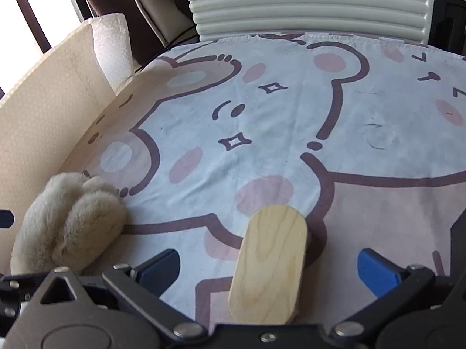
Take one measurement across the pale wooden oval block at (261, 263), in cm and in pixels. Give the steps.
Actual size ~ 4.4 cm
Edges: (238, 259), (302, 271)
Size in the image = sqrt((302 - 238)**2 + (271 - 259)**2) = 65 px
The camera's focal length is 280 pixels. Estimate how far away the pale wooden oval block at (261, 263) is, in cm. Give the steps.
Depth = focal length * actual size / size in the image = 280 * 4.4 / 65 = 19.0 cm
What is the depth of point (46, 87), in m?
0.28
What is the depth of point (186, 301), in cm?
19.1
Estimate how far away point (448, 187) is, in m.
0.21
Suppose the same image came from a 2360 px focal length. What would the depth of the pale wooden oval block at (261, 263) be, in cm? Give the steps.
Depth = focal length * actual size / size in the image = 2360 * 4.4 / 65 = 159.8 cm
